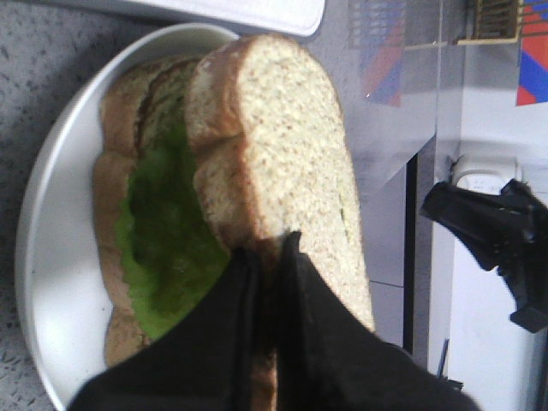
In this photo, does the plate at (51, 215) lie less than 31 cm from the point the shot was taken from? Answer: yep
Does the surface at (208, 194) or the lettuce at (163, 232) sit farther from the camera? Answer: the lettuce at (163, 232)
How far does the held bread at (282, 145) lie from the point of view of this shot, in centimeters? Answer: 13.3 cm
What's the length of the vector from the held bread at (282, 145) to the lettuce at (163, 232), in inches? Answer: 2.1 in
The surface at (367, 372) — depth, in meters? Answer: 0.065 m
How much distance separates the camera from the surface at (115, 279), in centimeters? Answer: 15.4 cm
